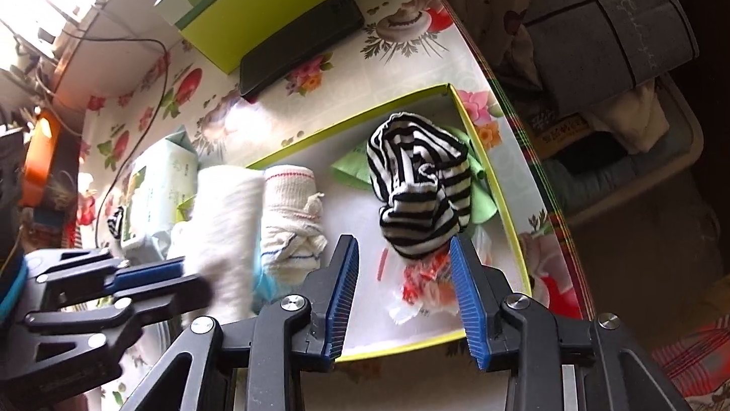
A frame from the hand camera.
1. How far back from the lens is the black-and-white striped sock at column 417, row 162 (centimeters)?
Looks like 18.5 centimeters.
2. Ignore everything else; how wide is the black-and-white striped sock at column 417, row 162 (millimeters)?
Close to 61 millimeters.
